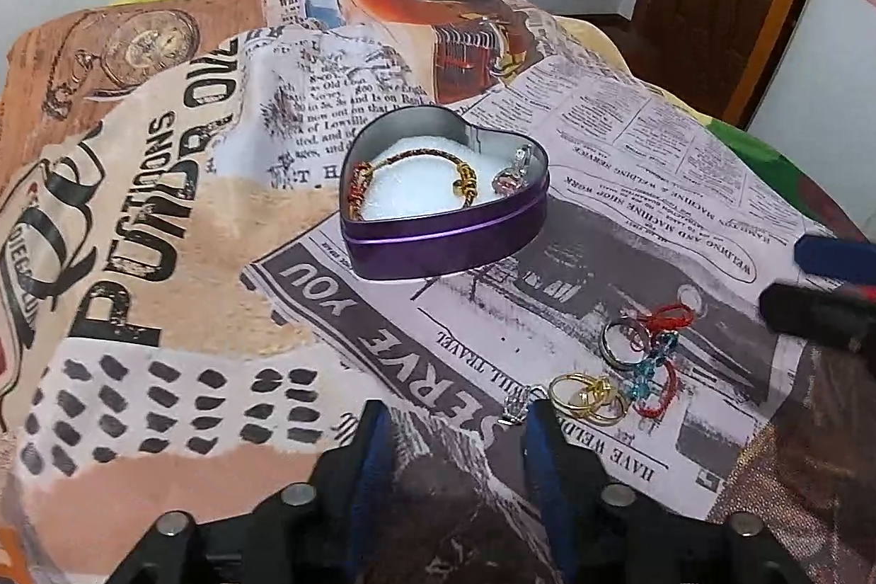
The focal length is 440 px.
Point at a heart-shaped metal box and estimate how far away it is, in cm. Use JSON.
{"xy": [465, 238], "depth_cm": 18.3}
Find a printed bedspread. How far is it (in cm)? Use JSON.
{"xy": [170, 334], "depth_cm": 13.9}
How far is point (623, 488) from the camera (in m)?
0.078
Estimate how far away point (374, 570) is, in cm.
9.4
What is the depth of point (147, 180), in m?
0.213
